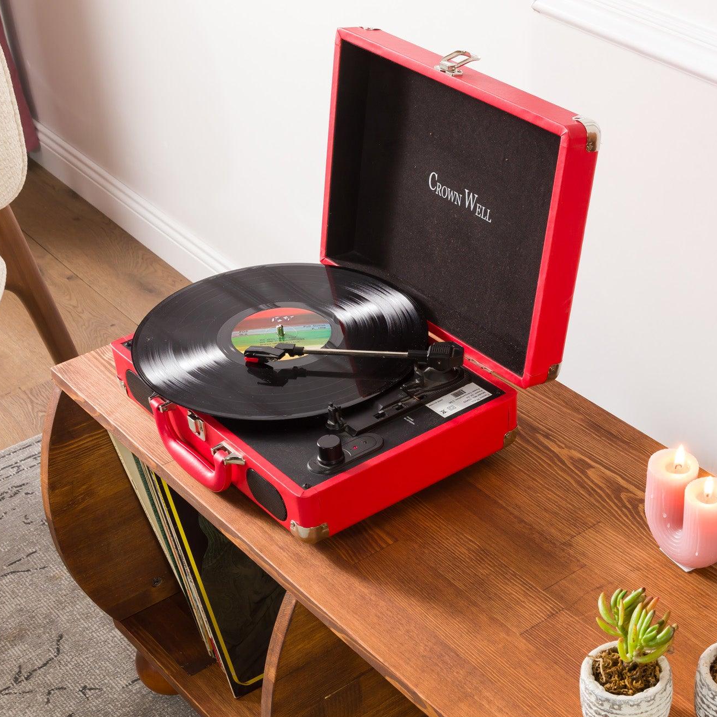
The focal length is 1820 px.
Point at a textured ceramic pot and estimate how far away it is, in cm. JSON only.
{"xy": [624, 708], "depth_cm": 152.6}
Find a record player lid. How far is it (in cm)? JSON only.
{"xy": [459, 199], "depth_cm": 179.6}
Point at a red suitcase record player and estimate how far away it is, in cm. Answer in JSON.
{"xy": [428, 239], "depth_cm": 185.2}
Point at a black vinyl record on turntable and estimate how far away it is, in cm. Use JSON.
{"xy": [278, 333], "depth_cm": 182.7}
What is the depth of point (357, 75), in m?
1.838
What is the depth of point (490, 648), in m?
1.650
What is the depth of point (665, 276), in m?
2.004
